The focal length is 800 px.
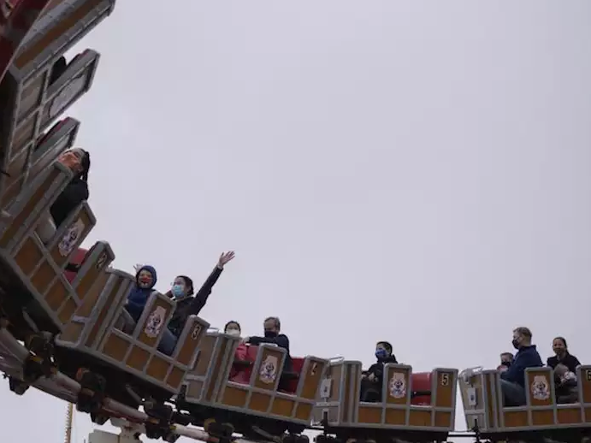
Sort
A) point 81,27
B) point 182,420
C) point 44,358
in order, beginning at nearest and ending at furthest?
point 81,27
point 44,358
point 182,420

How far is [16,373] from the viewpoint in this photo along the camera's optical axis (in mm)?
8071

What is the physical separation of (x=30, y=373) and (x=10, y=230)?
66.4 inches

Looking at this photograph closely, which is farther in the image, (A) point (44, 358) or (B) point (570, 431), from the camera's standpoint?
(B) point (570, 431)

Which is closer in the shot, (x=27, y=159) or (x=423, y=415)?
(x=27, y=159)

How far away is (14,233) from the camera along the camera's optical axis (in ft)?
20.8

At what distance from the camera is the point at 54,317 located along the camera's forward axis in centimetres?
713

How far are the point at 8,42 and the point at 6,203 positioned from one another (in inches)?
97.6

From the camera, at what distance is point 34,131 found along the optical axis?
5.73 metres

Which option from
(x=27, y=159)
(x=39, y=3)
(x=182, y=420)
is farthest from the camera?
(x=182, y=420)

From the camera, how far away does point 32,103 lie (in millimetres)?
5366

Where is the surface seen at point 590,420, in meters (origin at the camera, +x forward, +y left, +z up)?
(10.43, -3.87, -2.61)

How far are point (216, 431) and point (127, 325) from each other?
209 centimetres

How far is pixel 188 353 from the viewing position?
28.5 ft

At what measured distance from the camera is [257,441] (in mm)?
10091

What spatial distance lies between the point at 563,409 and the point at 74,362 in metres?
6.26

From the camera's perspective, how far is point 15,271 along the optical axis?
6.48 m

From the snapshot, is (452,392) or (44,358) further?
(452,392)

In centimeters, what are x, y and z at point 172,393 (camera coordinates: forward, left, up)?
(867, 132, -186)

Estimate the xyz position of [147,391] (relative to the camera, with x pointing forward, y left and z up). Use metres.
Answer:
(8.78, 1.61, -1.85)

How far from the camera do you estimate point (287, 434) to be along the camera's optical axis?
396 inches

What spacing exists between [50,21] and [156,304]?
3985 mm

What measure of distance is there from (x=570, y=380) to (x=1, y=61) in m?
8.67
